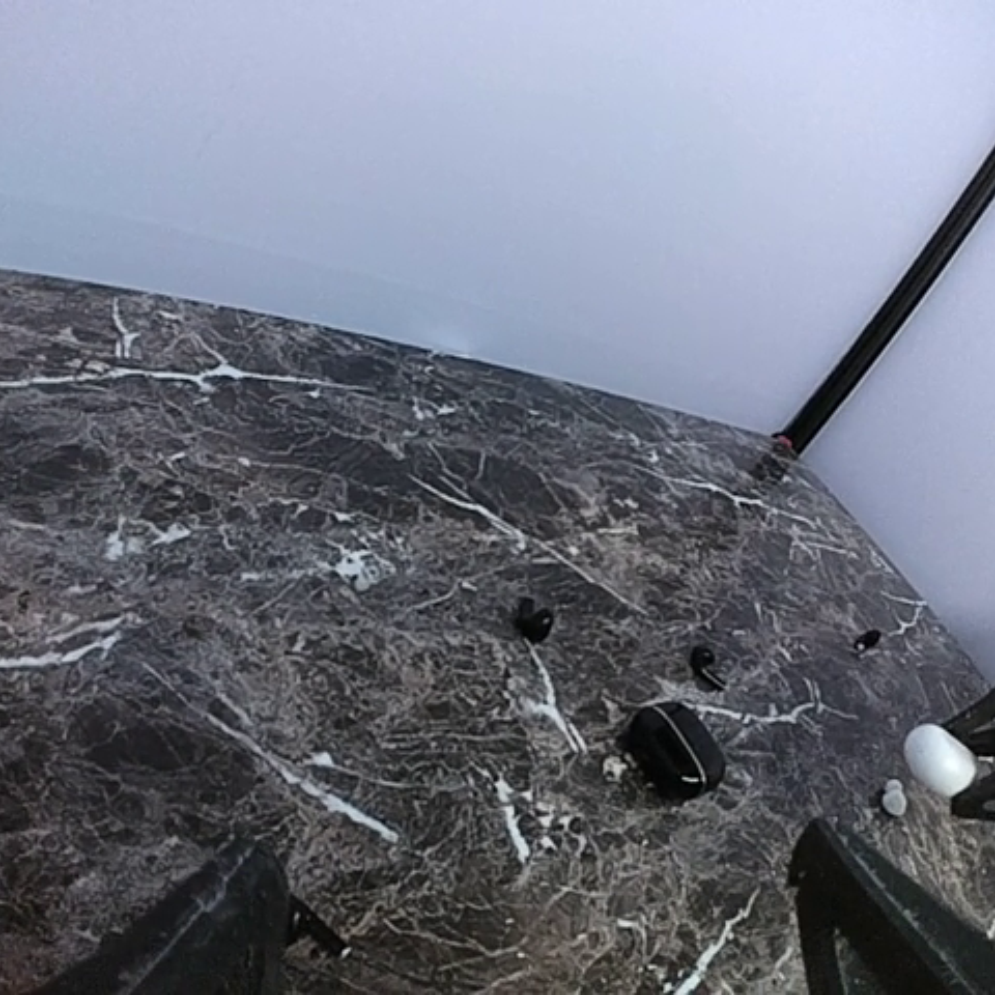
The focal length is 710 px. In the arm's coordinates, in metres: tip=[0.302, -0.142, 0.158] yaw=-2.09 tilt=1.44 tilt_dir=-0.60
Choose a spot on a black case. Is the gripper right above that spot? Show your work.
Black case: at (670, 741)
Spot straight below the gripper: below the image
Error right in the image ≈ 0.144 m
Error up in the image ≈ 0.164 m
Image right, in the arm's axes = (cos(yaw), sin(yaw)) = (cos(-2.09), sin(-2.09)) = (-0.496, -0.868)
Image up, in the arm's axes = (-sin(yaw), cos(yaw)) = (0.868, -0.496)
Move = error right × image right + error up × image up = 0.144 × (-0.496, -0.868) + 0.164 × (0.868, -0.496) = (0.071, -0.206) m
New position = tip + move = (0.302, -0.142) + (0.071, -0.206) = (0.373, -0.348) m
Length of the move = √(0.071² + (-0.206)²) = 0.218 m
Lined up (within 0.02 m)? 0.218 ≥ 0.02, so no
